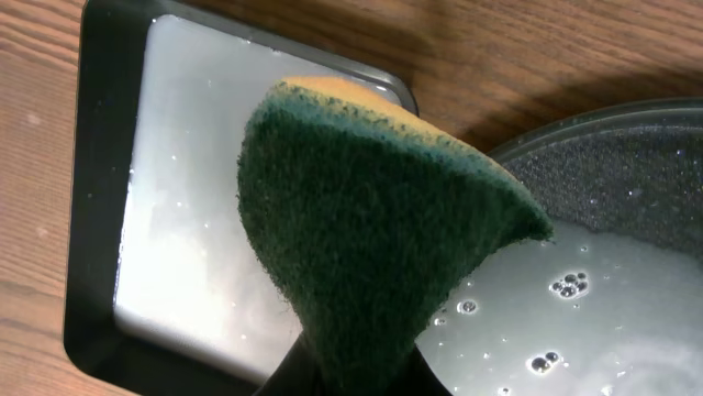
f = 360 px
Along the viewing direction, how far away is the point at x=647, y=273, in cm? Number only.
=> 21.9
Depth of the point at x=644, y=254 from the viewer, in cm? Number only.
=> 21.6
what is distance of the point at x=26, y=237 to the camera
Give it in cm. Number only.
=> 29.0
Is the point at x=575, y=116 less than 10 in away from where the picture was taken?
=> Yes.
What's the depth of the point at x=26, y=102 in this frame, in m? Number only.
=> 0.254
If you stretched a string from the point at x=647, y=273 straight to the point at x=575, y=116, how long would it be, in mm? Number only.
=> 111
